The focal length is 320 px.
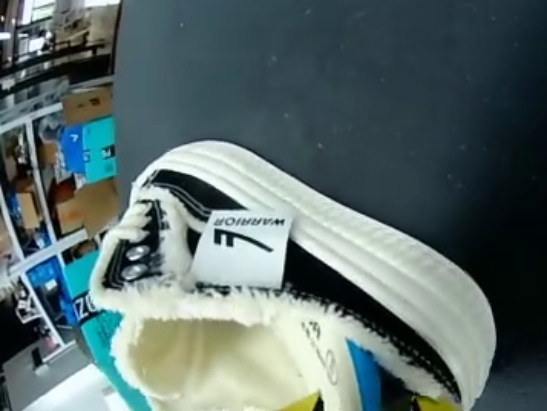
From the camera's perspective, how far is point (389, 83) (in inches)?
4.15

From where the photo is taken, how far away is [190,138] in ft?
0.785

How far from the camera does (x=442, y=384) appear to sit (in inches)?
2.95

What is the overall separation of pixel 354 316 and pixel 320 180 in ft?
0.237

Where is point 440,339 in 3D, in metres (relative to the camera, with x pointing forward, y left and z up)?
(0.081, -0.049, -0.040)

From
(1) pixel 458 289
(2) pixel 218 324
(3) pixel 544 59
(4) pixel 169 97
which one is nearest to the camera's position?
(3) pixel 544 59

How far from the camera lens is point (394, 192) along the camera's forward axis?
115 mm

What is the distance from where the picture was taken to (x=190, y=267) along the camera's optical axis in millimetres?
114

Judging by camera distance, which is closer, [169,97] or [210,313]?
[210,313]

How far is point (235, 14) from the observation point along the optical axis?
0.541 ft

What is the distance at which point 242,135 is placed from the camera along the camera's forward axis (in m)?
0.184

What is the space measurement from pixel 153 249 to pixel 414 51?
0.124m

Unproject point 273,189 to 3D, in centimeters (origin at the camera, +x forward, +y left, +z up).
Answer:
(14.6, 0.0, 0.7)

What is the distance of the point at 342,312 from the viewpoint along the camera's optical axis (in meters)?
0.089

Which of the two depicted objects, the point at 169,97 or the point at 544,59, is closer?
the point at 544,59

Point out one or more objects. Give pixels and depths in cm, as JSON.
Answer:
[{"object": "shoe", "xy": [294, 293], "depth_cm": 9.7}]

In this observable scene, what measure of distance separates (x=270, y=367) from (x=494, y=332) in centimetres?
9.9

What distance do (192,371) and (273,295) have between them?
73 mm
